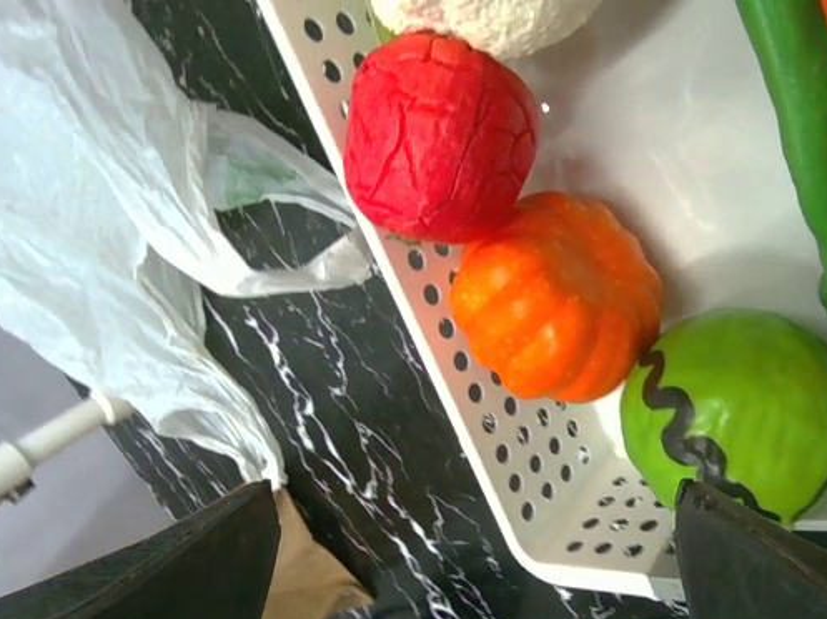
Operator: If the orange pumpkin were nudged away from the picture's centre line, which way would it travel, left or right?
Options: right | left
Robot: right
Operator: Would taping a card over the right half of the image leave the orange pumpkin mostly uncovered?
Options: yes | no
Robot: no
